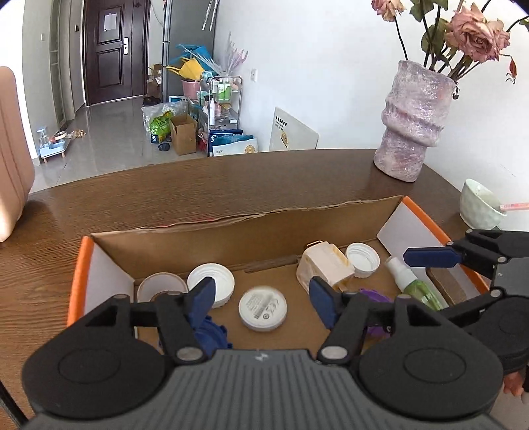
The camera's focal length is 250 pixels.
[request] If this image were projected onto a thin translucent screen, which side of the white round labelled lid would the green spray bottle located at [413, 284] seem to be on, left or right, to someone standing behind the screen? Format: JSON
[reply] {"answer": "left"}
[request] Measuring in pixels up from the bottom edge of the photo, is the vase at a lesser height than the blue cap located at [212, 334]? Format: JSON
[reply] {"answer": "no"}
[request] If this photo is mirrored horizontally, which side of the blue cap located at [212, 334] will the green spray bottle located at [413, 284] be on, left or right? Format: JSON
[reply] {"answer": "left"}
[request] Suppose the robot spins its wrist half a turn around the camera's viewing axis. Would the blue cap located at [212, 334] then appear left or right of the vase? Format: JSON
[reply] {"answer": "right"}
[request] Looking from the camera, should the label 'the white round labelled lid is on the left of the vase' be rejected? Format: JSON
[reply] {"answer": "no"}
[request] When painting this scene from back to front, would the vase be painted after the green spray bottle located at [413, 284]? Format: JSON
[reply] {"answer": "no"}
